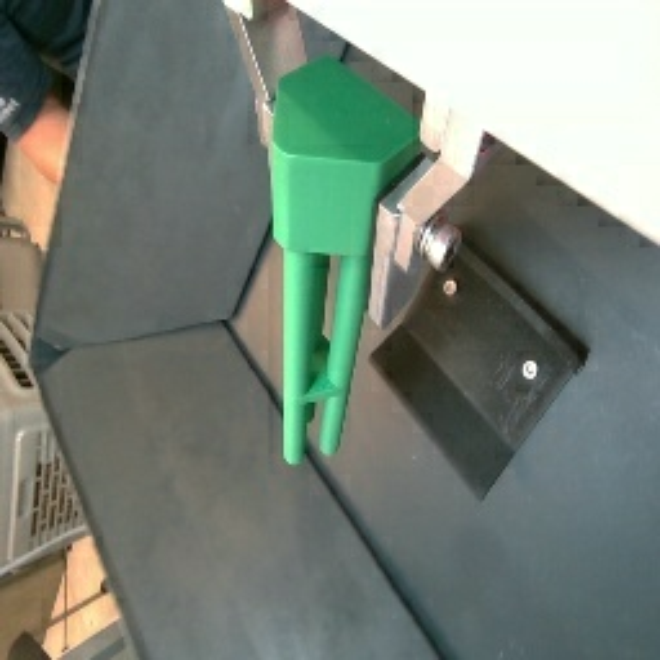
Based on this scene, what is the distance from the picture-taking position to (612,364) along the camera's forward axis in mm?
274

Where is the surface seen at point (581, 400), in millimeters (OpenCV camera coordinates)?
(185, 38, 286)

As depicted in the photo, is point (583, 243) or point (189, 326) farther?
point (189, 326)

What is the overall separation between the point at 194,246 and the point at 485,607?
38.7 cm

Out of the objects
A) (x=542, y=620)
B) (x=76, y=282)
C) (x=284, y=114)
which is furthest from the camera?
(x=76, y=282)

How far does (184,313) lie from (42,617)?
3.398 meters

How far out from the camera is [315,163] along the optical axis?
10.9 centimetres

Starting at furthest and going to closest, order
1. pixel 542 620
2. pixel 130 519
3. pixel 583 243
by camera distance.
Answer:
pixel 130 519 > pixel 542 620 > pixel 583 243

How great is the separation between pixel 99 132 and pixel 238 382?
240 millimetres

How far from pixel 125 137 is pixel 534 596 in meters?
0.481

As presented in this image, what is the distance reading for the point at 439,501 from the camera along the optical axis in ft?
1.145

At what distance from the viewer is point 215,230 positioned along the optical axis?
1.446 feet

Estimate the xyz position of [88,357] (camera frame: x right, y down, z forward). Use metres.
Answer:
(-0.285, 0.025, 0.487)

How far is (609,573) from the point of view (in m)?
0.280

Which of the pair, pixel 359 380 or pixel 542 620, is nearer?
pixel 542 620

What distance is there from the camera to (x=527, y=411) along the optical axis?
300 mm

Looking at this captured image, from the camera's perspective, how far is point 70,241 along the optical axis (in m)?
0.441

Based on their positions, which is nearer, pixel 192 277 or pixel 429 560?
pixel 429 560

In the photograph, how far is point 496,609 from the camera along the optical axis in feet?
1.065

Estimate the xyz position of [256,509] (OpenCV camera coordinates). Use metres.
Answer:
(-0.066, 0.134, 0.401)

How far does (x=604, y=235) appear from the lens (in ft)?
0.901

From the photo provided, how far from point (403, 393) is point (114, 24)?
35.9 cm

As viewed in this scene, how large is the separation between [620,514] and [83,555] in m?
3.090
